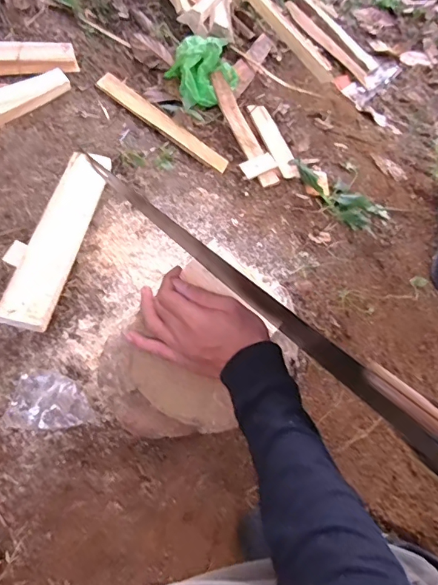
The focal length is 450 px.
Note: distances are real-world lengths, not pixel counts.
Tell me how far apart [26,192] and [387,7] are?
1.42 m

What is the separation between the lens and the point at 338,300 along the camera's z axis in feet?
2.63

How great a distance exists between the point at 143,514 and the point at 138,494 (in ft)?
0.08

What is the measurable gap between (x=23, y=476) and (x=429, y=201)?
0.96 meters

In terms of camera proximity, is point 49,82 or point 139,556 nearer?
point 139,556

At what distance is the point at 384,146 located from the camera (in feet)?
3.52

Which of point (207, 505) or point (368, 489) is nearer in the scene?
point (207, 505)

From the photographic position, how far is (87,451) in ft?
1.97

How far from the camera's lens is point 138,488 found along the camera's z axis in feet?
1.95

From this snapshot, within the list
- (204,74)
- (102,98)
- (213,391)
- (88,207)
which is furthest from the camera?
(204,74)

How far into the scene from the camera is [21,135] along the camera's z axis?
27.46 inches

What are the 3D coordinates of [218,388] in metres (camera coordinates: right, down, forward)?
(-0.002, 0.101, 0.507)

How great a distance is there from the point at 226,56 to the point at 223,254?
76.9 centimetres

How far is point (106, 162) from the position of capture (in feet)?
2.22

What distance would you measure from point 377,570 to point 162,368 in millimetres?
259

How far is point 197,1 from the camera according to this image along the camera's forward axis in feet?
3.69

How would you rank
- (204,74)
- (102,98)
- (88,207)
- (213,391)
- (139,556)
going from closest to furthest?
(213,391)
(139,556)
(88,207)
(102,98)
(204,74)

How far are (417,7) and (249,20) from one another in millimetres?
730

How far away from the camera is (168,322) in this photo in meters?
0.47

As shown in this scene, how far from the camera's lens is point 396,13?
1.48 meters

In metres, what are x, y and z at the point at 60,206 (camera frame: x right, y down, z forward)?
(-0.234, -0.128, 0.646)

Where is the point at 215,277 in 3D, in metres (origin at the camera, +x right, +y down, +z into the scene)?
(-0.005, -0.018, 0.495)

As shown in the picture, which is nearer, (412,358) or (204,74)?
(412,358)
